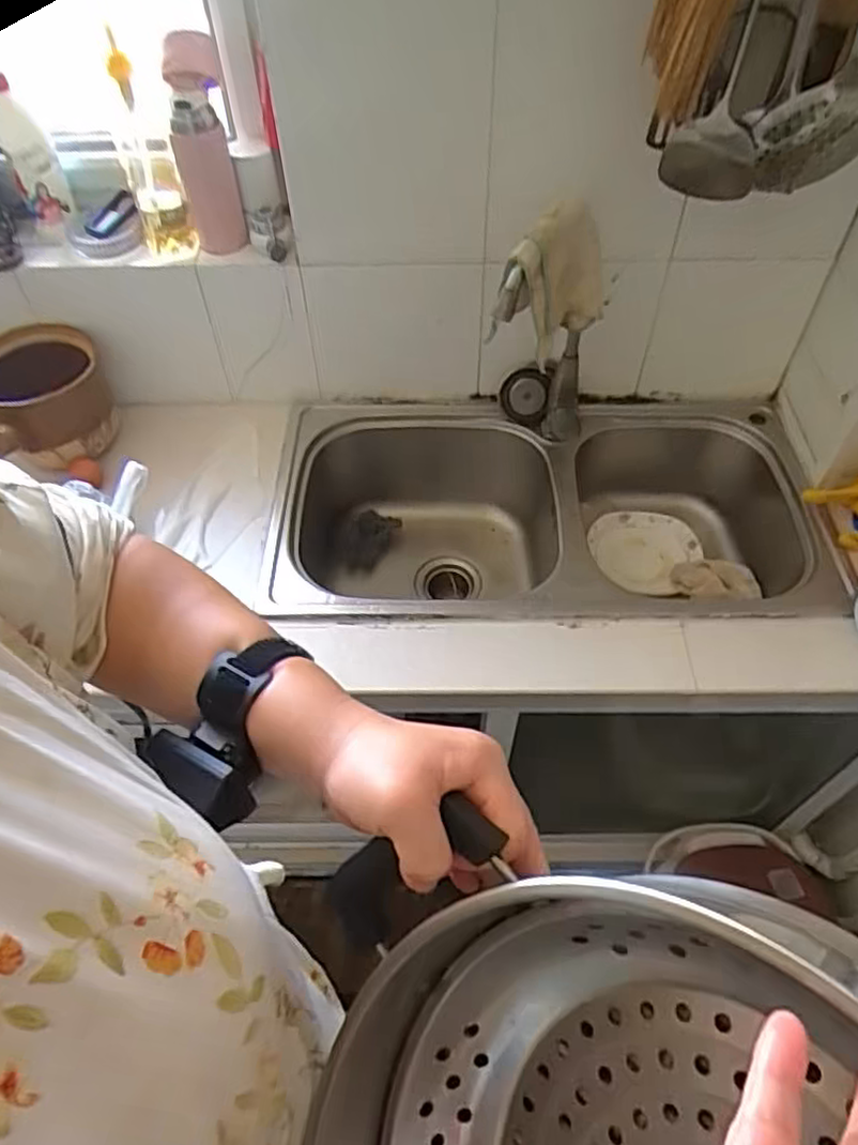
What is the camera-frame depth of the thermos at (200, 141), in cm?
89.6
